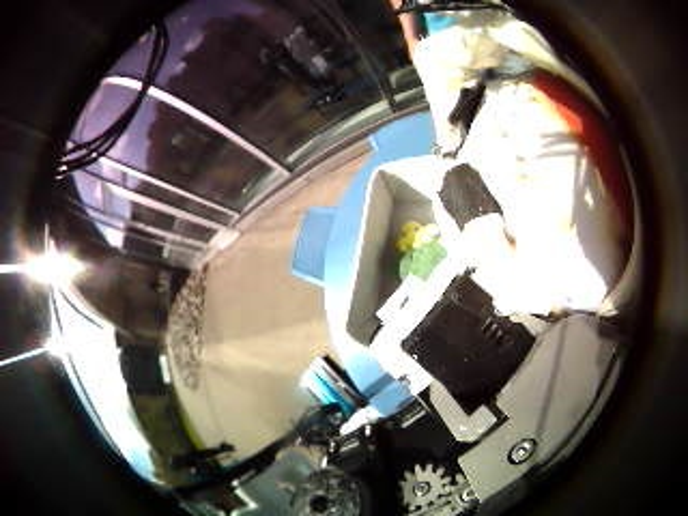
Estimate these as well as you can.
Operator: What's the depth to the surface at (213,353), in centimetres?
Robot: It's roughly 239.4 cm from the lens.
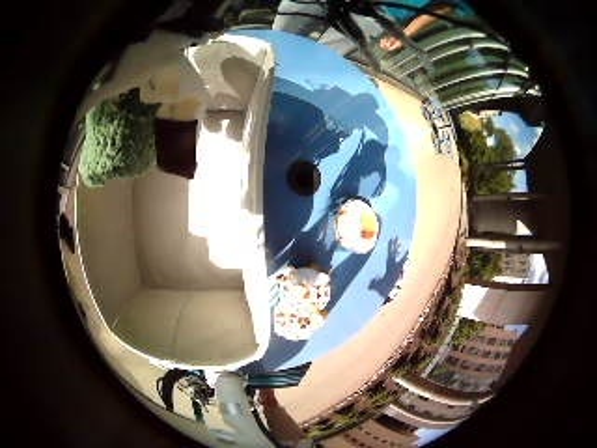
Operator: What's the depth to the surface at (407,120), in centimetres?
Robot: It's roughly 214.2 cm from the lens.
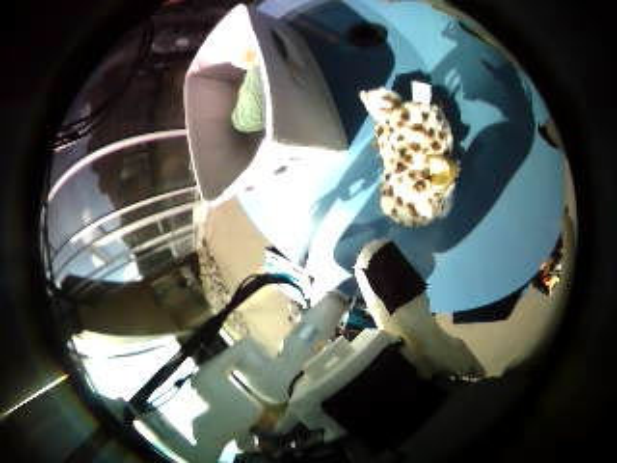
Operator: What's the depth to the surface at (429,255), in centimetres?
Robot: It's roughly 19.5 cm from the lens.
